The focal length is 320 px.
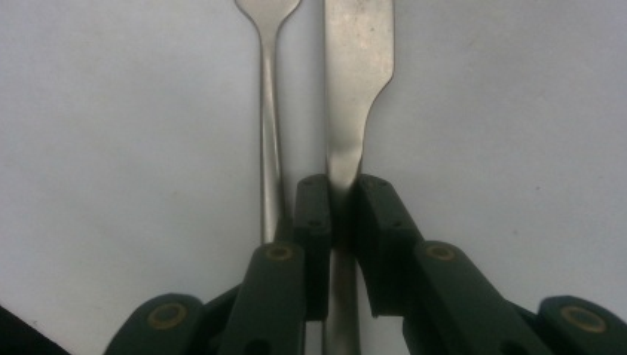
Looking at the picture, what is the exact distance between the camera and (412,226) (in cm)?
7.1

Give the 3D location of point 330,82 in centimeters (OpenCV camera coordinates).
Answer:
(0.4, -2.5, 8.4)

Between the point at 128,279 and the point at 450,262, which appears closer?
the point at 450,262

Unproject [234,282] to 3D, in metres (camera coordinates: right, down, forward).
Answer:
(-0.030, 0.039, 0.120)

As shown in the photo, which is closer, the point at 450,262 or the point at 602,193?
the point at 450,262

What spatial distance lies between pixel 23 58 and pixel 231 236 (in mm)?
89

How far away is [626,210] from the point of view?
0.115 m

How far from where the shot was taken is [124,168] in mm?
112

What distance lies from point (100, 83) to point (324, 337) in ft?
0.355

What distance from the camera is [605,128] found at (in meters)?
0.110

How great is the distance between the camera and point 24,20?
103mm

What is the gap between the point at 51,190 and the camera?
0.113 metres

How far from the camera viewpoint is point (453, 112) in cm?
10.9

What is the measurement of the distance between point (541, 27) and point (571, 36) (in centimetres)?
1.0

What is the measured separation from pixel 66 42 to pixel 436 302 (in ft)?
0.426

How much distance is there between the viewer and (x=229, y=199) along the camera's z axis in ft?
0.375

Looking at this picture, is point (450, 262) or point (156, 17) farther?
point (156, 17)
